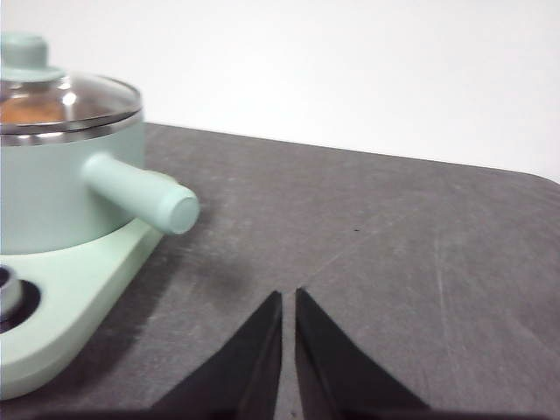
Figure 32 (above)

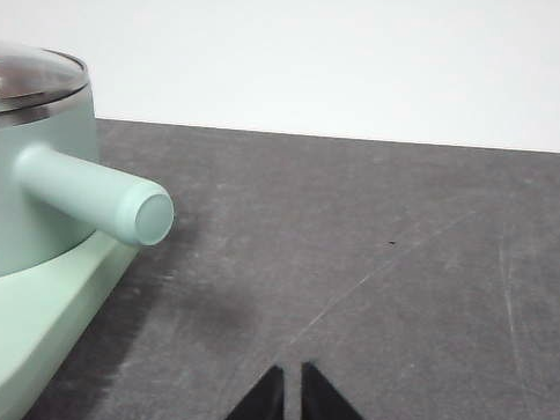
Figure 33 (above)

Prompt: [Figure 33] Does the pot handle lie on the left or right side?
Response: Left

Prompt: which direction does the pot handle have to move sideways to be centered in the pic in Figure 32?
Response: Right

